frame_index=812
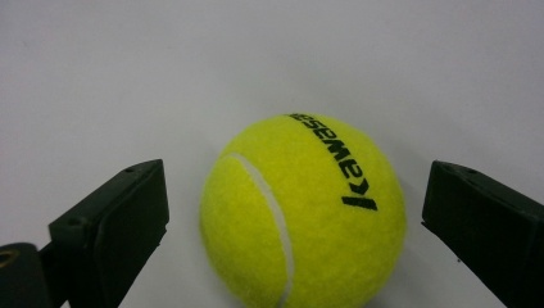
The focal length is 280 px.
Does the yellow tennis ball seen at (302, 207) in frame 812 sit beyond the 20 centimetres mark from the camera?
no
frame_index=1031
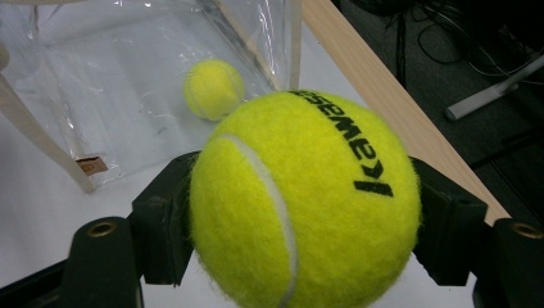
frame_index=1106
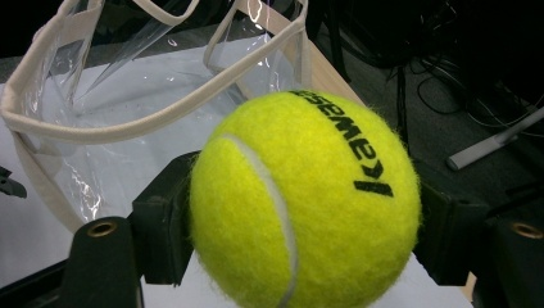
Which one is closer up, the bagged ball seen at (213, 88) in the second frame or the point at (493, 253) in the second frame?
the point at (493, 253) in the second frame
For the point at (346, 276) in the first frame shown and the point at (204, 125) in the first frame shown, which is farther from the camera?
the point at (204, 125) in the first frame shown
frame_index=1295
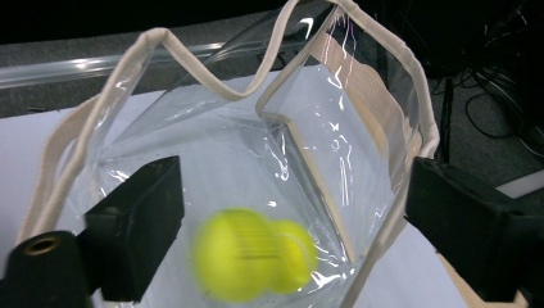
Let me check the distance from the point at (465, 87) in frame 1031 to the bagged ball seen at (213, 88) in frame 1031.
150.1 centimetres
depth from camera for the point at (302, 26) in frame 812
16.2 centimetres
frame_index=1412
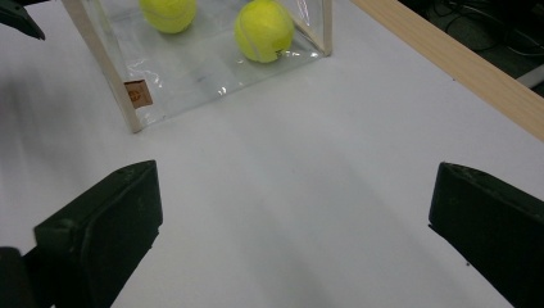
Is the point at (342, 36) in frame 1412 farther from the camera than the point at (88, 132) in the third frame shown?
yes
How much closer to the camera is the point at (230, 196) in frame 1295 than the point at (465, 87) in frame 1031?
104.0 centimetres
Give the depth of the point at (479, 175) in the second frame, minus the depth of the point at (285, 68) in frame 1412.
79.8 centimetres
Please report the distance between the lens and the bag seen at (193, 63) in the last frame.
33.6 centimetres
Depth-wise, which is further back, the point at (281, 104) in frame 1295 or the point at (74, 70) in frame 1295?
the point at (74, 70) in frame 1295
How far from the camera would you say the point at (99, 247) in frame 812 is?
5.7 centimetres
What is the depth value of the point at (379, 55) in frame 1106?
157.0 centimetres
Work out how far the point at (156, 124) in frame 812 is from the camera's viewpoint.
14.8 centimetres
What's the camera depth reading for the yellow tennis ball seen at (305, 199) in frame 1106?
5.8 centimetres
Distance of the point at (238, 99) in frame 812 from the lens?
15.0 centimetres
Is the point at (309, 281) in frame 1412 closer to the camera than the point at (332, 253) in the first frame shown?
no
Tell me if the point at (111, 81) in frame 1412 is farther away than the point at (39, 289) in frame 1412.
yes
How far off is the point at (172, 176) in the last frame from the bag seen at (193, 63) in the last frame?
15.2 centimetres
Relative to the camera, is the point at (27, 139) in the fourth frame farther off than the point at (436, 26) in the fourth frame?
no
